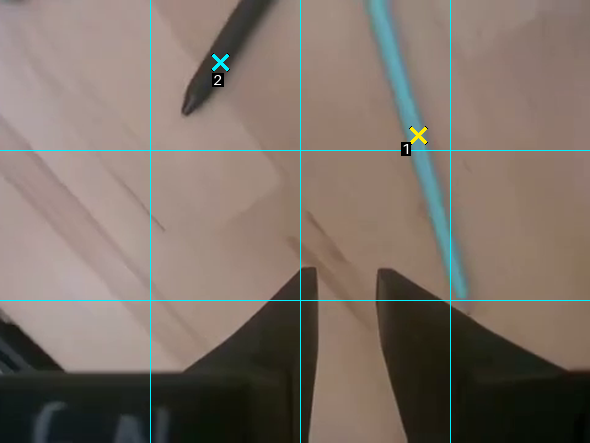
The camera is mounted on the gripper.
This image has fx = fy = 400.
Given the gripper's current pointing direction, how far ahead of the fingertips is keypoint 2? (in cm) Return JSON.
{"estimate_cm": 8.3}

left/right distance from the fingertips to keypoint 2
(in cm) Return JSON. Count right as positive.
{"right_cm": -5.1}

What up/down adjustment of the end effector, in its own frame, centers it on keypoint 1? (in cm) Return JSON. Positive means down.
{"down_cm": -2.8}

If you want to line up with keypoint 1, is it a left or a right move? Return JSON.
{"estimate": "right"}

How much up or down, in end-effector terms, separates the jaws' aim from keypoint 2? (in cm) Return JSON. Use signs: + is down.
{"down_cm": -5.8}

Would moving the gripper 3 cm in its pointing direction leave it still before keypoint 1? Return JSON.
{"estimate": true}

